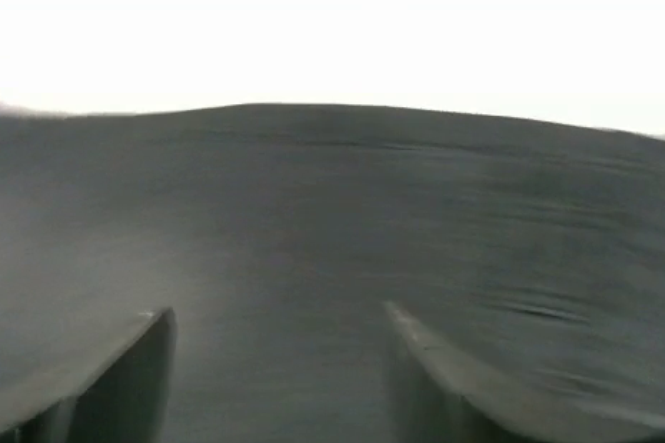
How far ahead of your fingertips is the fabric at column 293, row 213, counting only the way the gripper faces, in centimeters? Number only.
10.6

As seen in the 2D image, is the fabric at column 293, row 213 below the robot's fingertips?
no

